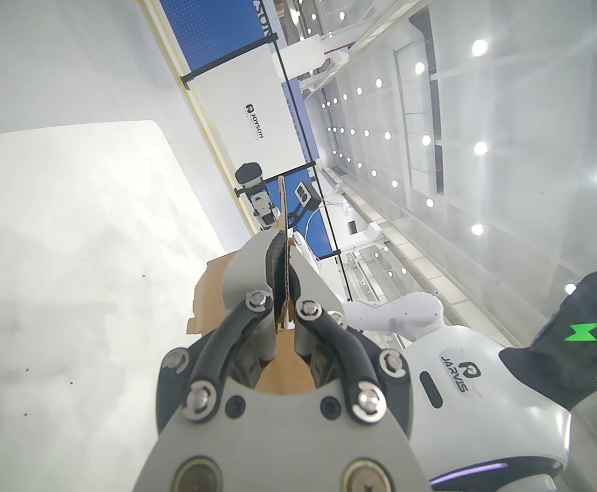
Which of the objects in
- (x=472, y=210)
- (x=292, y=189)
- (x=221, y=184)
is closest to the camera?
(x=221, y=184)

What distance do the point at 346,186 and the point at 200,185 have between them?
245.02 inches

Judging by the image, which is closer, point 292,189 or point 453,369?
point 453,369

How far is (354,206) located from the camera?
7.102 m

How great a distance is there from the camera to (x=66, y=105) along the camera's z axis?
0.966 meters

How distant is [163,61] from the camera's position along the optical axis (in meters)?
2.147

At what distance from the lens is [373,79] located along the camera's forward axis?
5264 mm

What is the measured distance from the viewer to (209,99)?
260.4 cm

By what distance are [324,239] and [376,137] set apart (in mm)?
4367

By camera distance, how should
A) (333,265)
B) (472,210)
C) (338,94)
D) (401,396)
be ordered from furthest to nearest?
1. (338,94)
2. (472,210)
3. (333,265)
4. (401,396)

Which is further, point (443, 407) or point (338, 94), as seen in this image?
point (338, 94)

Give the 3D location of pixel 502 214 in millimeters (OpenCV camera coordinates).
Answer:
(3563, -587, 3458)

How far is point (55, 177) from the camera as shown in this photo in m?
0.285

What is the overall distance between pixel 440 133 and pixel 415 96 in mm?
980

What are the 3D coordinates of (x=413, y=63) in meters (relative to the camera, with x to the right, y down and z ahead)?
(2.471, -3.622, 4.058)

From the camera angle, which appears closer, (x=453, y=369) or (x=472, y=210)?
(x=453, y=369)

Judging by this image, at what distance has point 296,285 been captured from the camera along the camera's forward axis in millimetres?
107

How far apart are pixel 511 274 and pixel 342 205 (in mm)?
4255

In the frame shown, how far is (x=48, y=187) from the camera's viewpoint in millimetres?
273

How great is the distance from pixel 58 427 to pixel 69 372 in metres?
0.058

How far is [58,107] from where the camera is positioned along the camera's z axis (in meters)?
0.918

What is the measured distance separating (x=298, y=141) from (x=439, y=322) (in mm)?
2733

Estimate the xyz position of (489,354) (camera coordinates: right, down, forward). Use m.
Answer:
(0.395, 0.203, 0.406)
